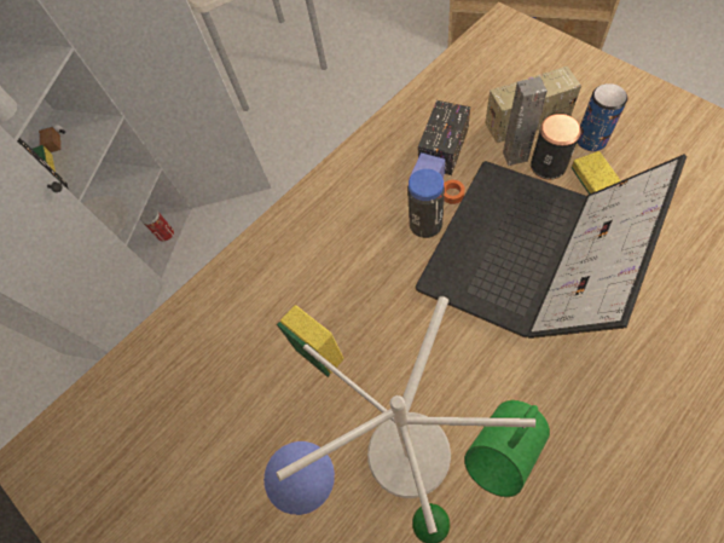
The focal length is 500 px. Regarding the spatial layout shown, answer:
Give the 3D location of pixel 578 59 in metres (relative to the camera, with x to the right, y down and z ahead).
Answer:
(0.502, -0.488, 1.160)

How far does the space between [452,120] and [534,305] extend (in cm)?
41.7

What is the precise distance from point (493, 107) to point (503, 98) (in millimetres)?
27

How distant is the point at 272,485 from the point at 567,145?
0.789 meters

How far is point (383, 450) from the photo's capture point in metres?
0.789

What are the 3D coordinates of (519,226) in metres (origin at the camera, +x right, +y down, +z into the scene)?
(0.305, -0.085, 0.956)

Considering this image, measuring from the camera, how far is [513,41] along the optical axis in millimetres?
1211

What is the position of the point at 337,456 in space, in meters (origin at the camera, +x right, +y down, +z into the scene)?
(-0.039, 0.305, 0.806)

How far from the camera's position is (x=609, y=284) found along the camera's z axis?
29.33 inches

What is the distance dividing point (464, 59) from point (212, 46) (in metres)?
1.549

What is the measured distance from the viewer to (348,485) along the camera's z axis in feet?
2.569

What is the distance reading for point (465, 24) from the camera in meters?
2.218

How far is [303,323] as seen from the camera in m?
0.644

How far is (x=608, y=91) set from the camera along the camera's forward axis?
0.946 metres

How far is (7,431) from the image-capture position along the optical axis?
1.595m

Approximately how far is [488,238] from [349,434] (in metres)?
0.590

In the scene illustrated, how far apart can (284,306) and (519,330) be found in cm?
43.3

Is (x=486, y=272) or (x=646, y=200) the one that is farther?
(x=486, y=272)

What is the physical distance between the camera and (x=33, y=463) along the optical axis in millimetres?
863

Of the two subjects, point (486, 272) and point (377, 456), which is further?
point (486, 272)
